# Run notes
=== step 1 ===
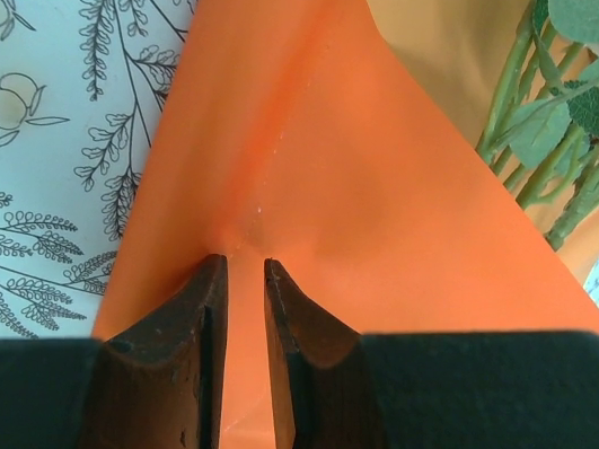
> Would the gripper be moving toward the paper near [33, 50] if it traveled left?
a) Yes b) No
a
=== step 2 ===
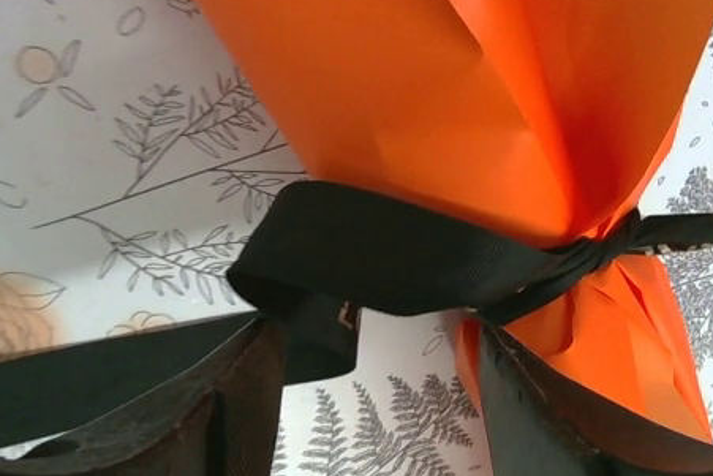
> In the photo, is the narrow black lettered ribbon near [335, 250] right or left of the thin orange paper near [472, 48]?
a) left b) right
a
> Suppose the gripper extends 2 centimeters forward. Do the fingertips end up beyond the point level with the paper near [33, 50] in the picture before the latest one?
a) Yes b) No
a
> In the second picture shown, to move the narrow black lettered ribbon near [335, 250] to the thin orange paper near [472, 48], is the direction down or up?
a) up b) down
a
